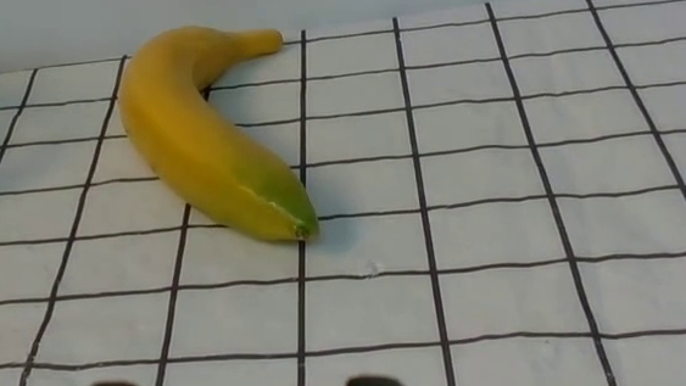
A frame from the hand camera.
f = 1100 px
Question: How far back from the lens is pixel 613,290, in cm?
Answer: It's roughly 38.0 cm from the lens.

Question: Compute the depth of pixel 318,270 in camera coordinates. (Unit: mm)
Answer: About 405 mm from the camera.

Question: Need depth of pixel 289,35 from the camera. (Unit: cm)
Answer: Approximately 56.6 cm.

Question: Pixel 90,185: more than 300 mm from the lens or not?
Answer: yes

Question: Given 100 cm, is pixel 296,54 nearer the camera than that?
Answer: yes

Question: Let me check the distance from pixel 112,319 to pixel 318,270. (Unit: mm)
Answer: Roughly 77 mm.

